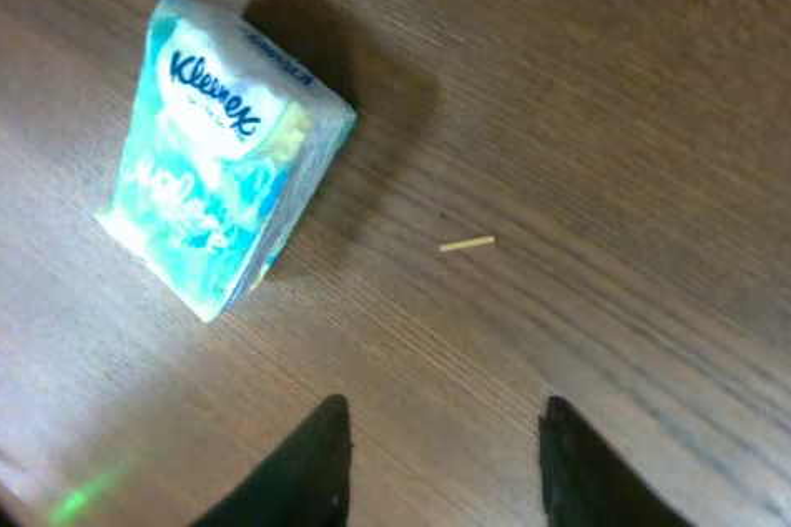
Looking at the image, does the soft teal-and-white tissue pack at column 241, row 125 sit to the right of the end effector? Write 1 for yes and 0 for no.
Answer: 0
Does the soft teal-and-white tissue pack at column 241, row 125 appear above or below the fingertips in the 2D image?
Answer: above
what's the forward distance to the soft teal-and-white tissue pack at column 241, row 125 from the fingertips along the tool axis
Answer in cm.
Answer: 5 centimeters
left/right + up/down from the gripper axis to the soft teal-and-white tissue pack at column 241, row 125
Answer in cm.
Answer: left by 5 centimeters; up by 4 centimeters
